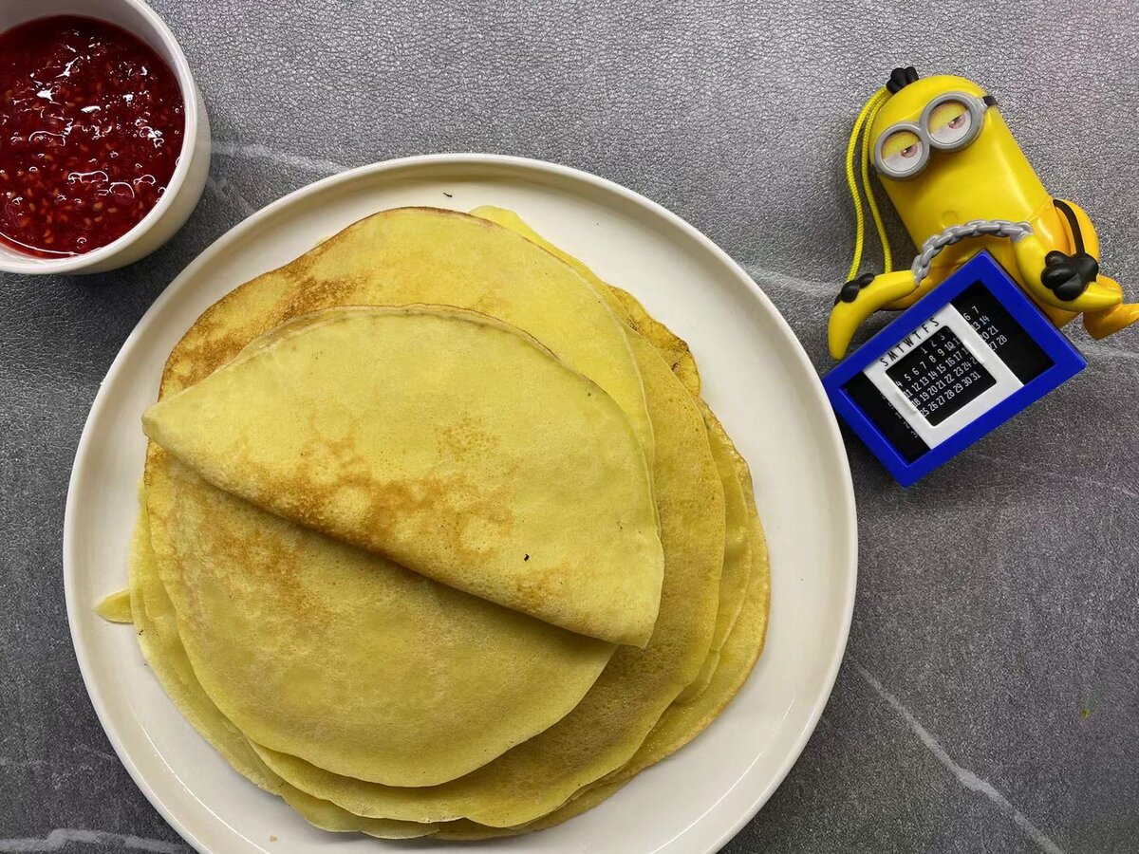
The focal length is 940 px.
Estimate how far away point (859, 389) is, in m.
0.353
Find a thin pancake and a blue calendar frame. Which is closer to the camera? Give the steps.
Thin pancake: pixel (438, 456), depth: about 28.1 cm
Blue calendar frame: pixel (986, 417), depth: about 33.7 cm
Compare the depths: 28.1 < 33.7
Closer: thin pancake
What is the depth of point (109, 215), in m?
0.311
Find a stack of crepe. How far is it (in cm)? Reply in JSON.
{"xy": [443, 531], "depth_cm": 27.6}
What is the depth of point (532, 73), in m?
0.371
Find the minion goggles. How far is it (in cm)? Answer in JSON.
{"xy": [929, 135], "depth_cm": 33.6}
